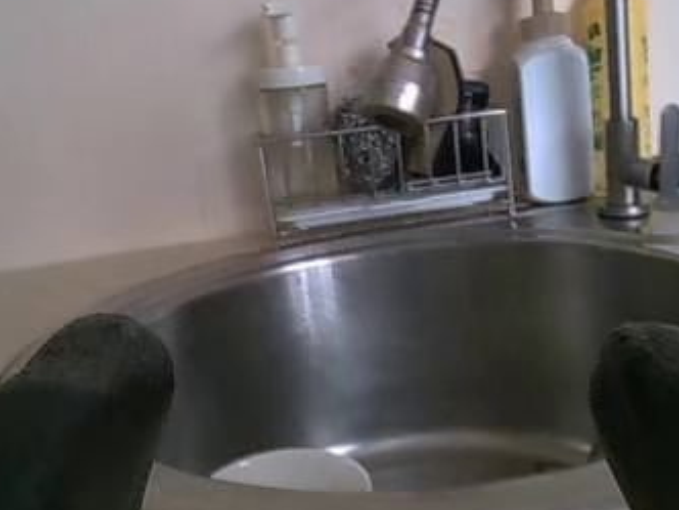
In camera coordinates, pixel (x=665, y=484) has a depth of 0.086 meters.
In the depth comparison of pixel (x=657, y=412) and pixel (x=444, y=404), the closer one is pixel (x=657, y=412).
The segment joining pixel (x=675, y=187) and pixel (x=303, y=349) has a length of 0.286 meters.
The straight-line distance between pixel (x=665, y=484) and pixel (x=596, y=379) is 0.020 meters.
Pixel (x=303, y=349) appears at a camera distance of 0.601 meters.
